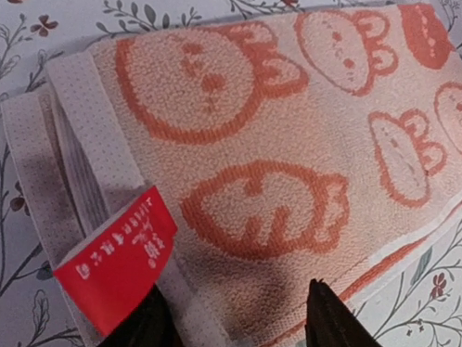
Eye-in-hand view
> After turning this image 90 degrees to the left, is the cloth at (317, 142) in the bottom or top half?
top
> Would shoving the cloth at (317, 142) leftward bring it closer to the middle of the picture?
yes
